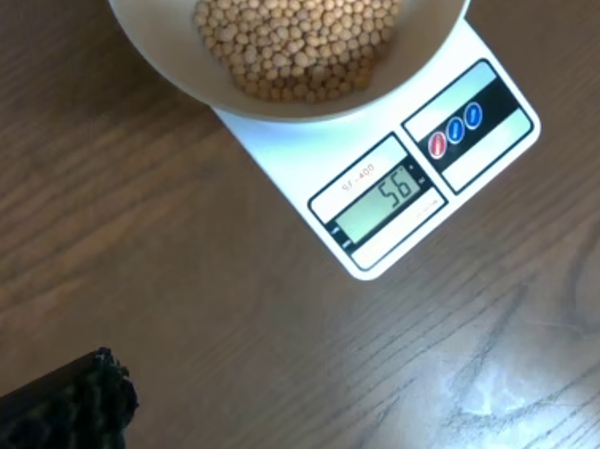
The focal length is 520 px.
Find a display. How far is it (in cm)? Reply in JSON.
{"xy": [395, 190], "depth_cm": 31.1}
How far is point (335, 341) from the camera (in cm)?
31.8
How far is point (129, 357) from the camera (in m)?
0.307
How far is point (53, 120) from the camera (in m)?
0.311
